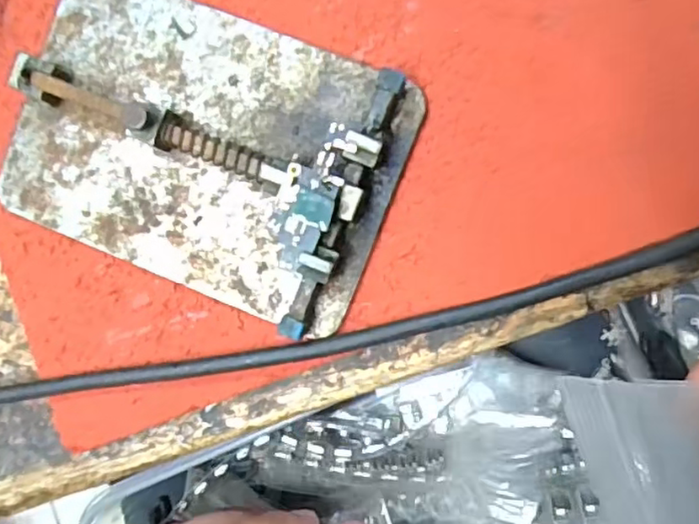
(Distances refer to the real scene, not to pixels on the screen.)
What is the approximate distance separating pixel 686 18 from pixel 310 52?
0.350ft

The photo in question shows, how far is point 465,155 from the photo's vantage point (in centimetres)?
19.4

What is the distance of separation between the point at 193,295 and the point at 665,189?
0.143m

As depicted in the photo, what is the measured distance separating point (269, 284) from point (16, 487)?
0.112 meters

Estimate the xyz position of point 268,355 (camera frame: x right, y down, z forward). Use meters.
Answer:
(-0.024, 0.028, 0.196)

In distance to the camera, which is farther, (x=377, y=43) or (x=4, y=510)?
(x=4, y=510)

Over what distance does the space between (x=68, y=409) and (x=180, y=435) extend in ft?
0.118

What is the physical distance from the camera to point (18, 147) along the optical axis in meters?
0.211

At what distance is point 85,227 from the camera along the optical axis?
0.206m

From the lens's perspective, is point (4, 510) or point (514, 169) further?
point (4, 510)

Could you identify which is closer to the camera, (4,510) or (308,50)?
(308,50)

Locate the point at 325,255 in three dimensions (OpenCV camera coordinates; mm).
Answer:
(-7, -1, 184)

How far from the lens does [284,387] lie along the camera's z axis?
205 millimetres

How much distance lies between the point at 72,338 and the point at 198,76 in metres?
0.091

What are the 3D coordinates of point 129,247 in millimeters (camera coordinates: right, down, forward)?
(-68, -4, 206)

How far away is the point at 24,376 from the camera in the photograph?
219mm

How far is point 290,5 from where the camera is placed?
0.667ft

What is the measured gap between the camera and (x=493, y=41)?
193 mm

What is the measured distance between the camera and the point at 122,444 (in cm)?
21.2

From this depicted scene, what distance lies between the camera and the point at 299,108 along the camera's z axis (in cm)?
19.8

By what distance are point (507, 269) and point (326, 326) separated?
56mm
